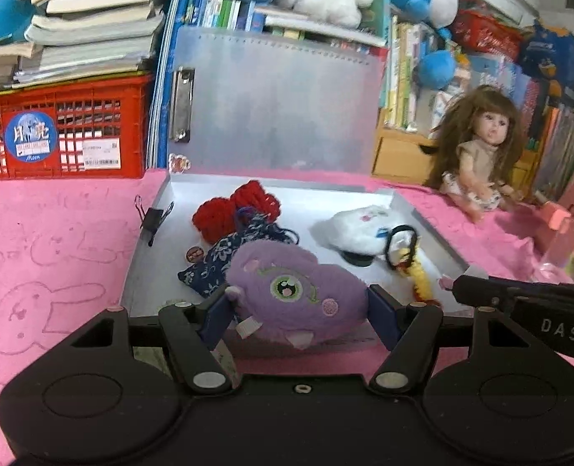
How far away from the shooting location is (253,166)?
0.447 m

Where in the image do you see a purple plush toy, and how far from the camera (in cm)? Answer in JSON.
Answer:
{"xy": [295, 290], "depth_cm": 13.7}

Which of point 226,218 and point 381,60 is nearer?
point 226,218

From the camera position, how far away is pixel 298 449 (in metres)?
0.044

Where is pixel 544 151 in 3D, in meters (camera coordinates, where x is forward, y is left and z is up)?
(0.574, -0.658, 0.200)

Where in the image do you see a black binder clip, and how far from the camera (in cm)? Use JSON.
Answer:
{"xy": [154, 219], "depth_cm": 25.9}

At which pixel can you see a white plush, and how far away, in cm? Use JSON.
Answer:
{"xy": [358, 227], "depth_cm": 28.7}

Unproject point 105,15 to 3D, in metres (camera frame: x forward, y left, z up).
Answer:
(0.268, 0.234, 0.267)

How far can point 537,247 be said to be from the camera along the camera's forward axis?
1.276 feet

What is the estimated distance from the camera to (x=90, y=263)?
0.785ft

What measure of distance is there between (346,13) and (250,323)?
0.493 m

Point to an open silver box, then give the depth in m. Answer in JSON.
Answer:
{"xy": [145, 252], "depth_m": 0.244}

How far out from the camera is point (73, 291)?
0.207m

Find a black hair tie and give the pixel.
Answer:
[402,244]

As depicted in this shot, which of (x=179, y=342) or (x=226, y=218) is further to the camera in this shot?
(x=226, y=218)

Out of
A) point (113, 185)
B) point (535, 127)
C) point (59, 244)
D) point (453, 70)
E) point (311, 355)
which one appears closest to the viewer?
point (311, 355)

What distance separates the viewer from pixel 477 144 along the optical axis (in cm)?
46.3

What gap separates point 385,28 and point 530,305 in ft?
1.661

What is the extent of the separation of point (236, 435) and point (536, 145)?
0.896 metres

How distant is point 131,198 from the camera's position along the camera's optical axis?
1.141 ft

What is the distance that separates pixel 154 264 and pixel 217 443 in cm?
22.4

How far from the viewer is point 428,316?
3.59 inches

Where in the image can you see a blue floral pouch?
[234, 245]
